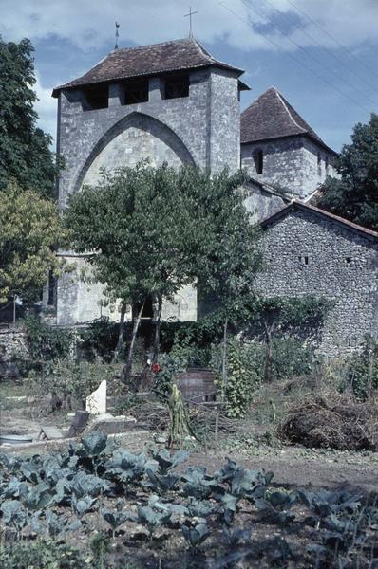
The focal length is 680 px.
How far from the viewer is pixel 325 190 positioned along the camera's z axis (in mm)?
27812

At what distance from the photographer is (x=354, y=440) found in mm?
9594

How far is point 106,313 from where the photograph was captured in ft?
85.7

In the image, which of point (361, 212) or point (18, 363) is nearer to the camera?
point (18, 363)

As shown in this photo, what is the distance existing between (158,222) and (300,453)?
9.53 m

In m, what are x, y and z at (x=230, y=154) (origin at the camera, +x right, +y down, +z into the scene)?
(1.55, -4.89, 25.27)

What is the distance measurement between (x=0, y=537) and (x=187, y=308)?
1988 cm

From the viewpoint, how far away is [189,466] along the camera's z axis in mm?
8039

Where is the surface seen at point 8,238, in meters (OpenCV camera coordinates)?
(-4.41, -1.12, 16.47)

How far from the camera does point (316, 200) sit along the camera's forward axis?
94.7 ft

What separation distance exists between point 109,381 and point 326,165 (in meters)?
22.0

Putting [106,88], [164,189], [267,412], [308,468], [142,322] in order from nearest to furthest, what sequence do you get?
[308,468] → [267,412] → [164,189] → [142,322] → [106,88]

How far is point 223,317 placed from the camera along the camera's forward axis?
21.0m

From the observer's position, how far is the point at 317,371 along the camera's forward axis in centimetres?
1480

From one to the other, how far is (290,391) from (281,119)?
67.7 ft

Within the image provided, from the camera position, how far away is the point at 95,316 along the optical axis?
26.5 m

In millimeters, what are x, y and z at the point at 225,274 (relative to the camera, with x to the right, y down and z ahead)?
(1148, -313, 21203)

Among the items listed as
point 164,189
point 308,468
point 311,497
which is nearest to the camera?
point 311,497

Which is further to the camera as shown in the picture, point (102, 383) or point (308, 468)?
point (102, 383)

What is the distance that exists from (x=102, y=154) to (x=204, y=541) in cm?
2343

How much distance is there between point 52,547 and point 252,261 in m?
16.8

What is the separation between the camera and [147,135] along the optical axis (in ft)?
87.5

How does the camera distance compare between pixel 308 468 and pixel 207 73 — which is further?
pixel 207 73
